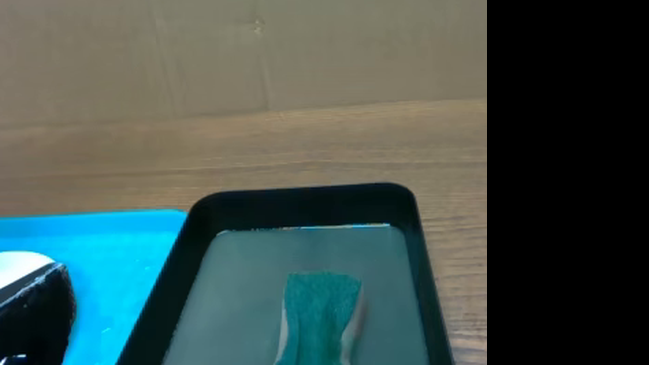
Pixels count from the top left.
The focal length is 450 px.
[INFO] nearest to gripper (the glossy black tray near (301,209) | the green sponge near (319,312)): The green sponge
